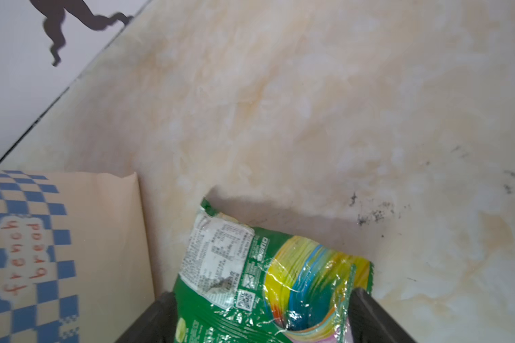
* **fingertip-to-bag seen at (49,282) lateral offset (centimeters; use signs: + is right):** -14.7
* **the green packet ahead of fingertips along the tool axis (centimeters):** 4.3
